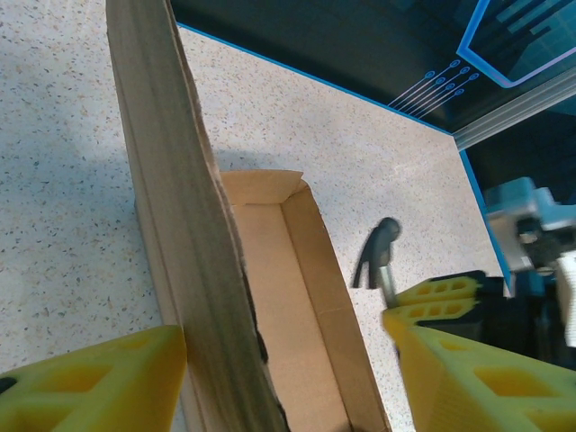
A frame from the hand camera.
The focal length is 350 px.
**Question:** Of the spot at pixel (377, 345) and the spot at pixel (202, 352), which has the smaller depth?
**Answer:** spot at pixel (202, 352)

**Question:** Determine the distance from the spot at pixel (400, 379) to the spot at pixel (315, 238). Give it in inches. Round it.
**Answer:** 8

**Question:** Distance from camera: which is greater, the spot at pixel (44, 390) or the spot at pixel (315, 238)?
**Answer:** spot at pixel (315, 238)

